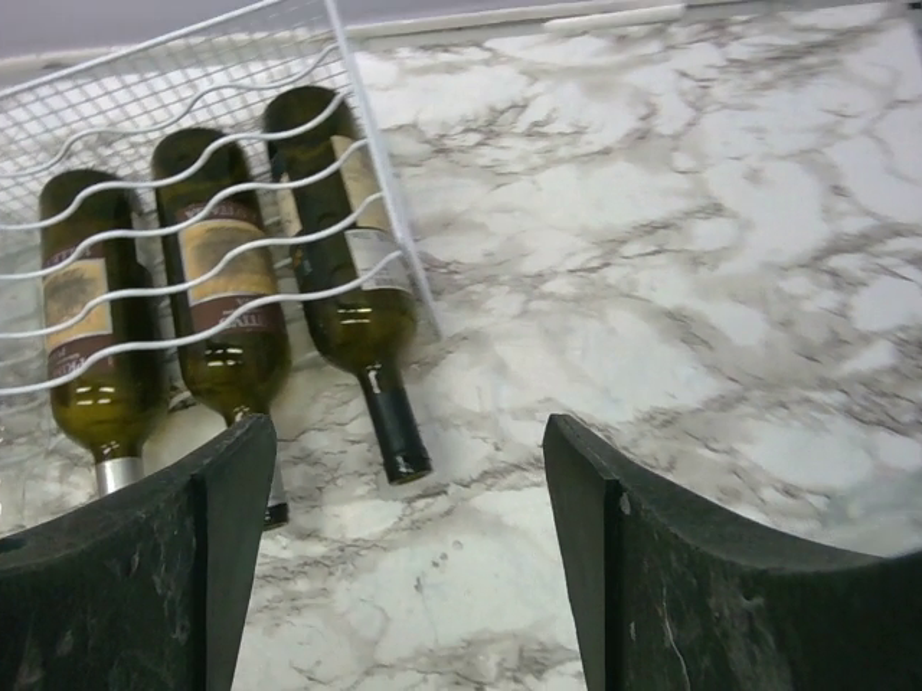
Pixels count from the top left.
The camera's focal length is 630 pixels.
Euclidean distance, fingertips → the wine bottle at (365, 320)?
25.7 cm
